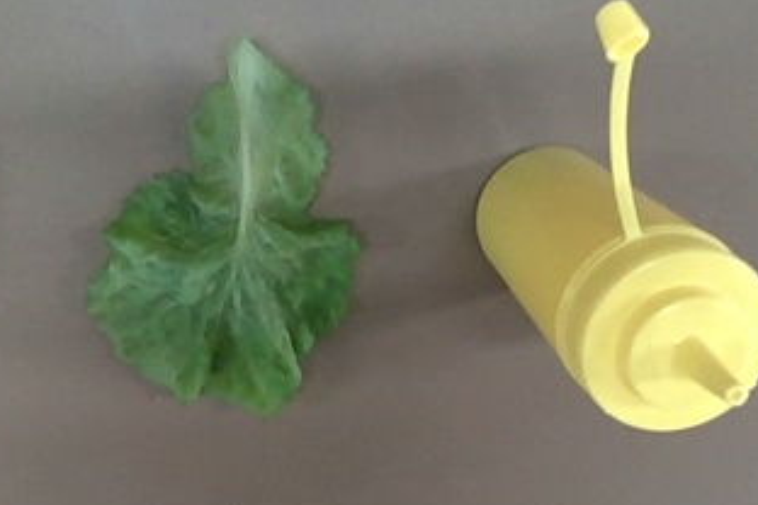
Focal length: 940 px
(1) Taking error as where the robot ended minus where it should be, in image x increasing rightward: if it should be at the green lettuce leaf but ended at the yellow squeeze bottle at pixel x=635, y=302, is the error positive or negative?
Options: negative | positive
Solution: positive
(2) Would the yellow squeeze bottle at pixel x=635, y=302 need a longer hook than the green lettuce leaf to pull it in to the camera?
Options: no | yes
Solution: no
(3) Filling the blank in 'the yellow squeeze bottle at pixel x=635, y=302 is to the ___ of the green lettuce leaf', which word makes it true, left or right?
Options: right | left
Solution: right
